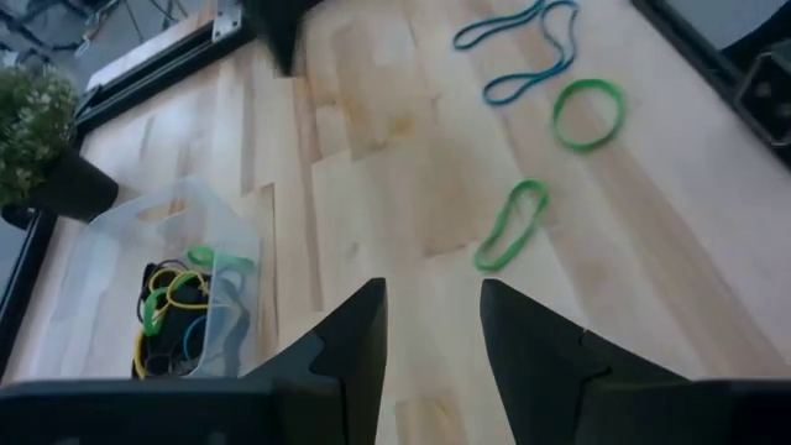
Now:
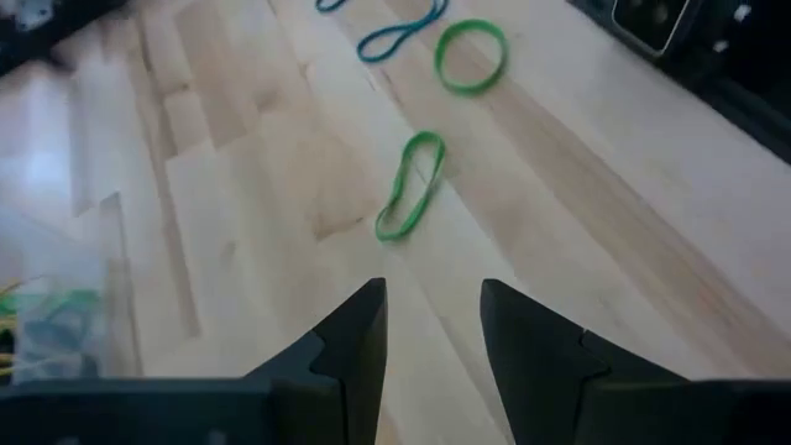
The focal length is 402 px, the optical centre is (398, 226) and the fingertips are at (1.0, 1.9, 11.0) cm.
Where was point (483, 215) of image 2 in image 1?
[570, 266]
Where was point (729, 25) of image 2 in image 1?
out of view
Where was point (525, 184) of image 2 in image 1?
[614, 246]
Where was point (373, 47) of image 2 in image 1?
[499, 91]
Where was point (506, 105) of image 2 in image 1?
[611, 168]
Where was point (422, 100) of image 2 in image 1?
[534, 149]
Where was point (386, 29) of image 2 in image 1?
[513, 75]
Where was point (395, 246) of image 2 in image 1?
[488, 276]
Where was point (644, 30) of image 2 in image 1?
[766, 119]
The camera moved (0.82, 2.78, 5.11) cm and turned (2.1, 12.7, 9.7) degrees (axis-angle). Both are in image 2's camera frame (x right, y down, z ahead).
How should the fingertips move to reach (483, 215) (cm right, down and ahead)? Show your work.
Match in image 1: (570, 266)
Lens distortion: small
Corrected for the turn = (570, 266) rotated by (-2.1, -12.7, -9.7) degrees = (478, 257)
Parallax in y = 257 - 215 = 42 px
Pixels from centre = 257 - 226 = 31 px
Depth = (focal length * move down - pixels from centre * move ahead) / parallax = (402 * 2.78 - 31 * 5.11) / 42 = (1117.56 - 158.41) / 42 = 959.15 / 42 = 22.8 cm
Right of the camera = (x - centre x) * depth / focal length = (483 - 398) * 22.8 / 402 = 4.8 cm
Down from the camera = (y - centre y) * depth / focal length = (215 - 226) * 22.8 / 402 = -0.6 cm
Offset = (right, down, depth) - fingertips = (4.8, -0.6, 22.8) - (1.0, 1.9, 11.0) = (3.8, -2.5, 11.8) cm
Between the fingers? no
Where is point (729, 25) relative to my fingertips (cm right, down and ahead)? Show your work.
Match in image 1: out of view, so can't triangulate
Depth ≈ 19.5 cm
Right of the camera ≈ 16.3 cm
Down from the camera ≈ -9.9 cm
Offset = (right, down, depth) - fingertips = (16.3, -9.9, 19.5) - (1.0, 1.9, 11.0) = (15.3, -11.8, 8.5) cm
Between the fingers? no
